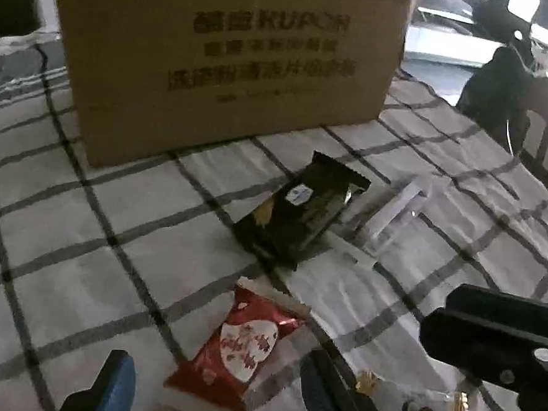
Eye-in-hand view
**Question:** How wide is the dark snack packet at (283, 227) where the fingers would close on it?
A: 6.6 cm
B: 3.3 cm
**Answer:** B: 3.3 cm

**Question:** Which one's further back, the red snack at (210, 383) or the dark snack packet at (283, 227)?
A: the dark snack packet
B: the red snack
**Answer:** A: the dark snack packet

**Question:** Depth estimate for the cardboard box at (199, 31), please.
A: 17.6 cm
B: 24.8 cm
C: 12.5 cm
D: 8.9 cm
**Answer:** A: 17.6 cm

